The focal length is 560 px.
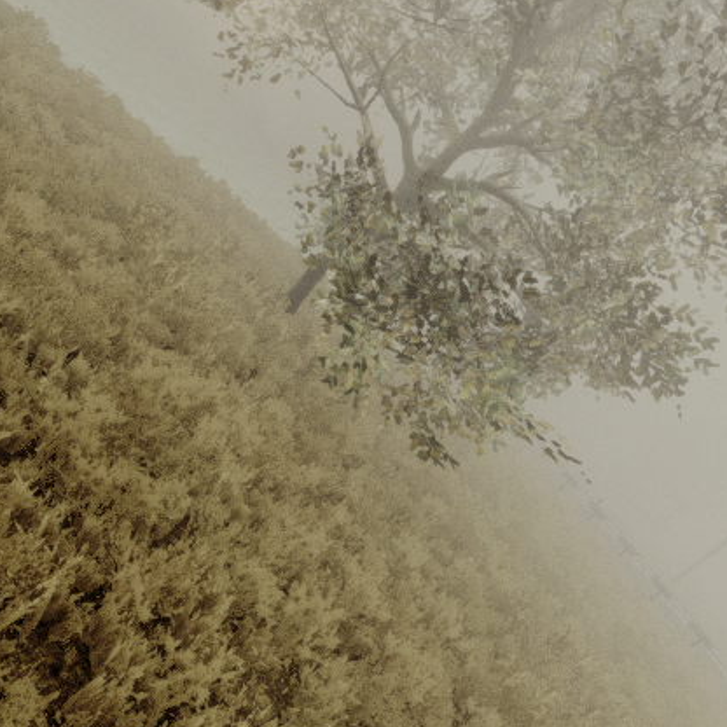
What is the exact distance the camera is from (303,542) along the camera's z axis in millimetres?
5727

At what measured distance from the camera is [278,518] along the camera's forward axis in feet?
18.2

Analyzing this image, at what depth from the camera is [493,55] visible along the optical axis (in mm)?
8632

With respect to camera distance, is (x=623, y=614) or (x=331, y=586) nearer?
(x=331, y=586)

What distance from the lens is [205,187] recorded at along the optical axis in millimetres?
15027

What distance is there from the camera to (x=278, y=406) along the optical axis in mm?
7290

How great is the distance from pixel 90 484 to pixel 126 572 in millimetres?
627

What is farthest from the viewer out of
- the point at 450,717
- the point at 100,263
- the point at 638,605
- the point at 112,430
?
the point at 638,605

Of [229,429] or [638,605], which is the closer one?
[229,429]

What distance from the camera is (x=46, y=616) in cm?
341

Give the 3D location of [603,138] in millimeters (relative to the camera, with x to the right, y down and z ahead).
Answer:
(3898, -3662, 8981)

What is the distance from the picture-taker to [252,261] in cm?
1312

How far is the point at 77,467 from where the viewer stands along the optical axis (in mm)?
3860

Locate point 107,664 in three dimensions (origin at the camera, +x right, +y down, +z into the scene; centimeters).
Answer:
(-152, 178, 339)

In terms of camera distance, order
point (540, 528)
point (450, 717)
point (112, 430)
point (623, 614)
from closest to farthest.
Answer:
point (112, 430) < point (450, 717) < point (540, 528) < point (623, 614)

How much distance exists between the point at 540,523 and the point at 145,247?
532 inches

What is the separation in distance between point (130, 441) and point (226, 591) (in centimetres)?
156

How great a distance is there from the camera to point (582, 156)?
28.0ft

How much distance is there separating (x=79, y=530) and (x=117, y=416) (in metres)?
1.02

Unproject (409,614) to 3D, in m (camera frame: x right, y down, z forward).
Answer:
(0.45, 2.41, 5.52)
